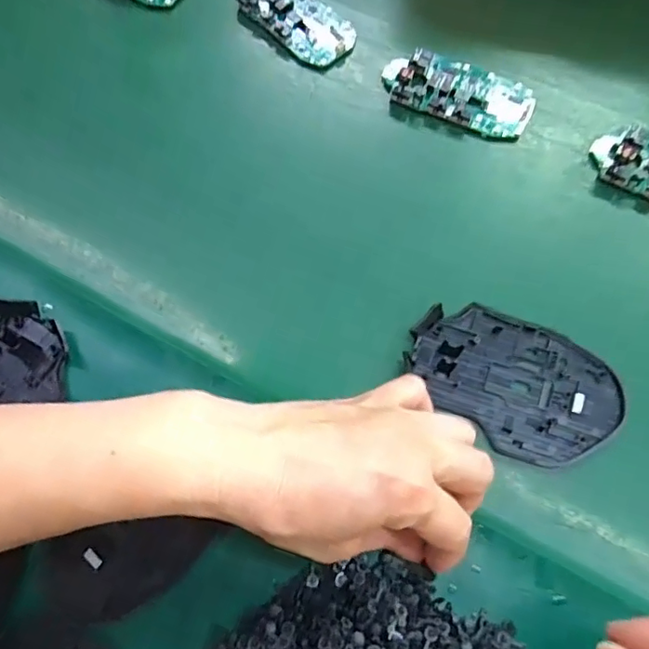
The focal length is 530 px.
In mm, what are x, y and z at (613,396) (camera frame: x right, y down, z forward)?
(155, 40, 293)

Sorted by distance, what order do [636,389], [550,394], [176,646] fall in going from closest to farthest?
[176,646] → [550,394] → [636,389]

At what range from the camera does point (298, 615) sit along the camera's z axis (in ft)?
0.801

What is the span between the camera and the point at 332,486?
0.649ft

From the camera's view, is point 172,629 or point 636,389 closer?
point 172,629

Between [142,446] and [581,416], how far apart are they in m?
0.227

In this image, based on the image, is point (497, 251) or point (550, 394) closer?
point (550, 394)

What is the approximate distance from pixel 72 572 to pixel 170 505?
4.37 inches

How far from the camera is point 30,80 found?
0.713 metres

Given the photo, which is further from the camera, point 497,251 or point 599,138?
point 497,251

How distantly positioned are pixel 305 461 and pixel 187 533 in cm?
10.4

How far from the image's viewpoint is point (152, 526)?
26.4cm

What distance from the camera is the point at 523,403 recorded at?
293 mm

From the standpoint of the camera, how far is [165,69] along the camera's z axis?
730 mm

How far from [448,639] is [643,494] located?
0.365 m

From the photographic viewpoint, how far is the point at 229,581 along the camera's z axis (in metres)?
0.261

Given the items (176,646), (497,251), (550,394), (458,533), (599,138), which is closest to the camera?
(458,533)

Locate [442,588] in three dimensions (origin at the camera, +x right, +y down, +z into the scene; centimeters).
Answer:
(5.7, 12.9, 25.7)

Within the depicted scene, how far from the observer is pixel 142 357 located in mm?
298

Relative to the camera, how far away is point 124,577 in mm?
256

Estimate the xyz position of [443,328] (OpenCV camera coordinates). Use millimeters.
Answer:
(67, 3, 308)

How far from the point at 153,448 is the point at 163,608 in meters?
0.115

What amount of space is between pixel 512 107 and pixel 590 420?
0.676ft
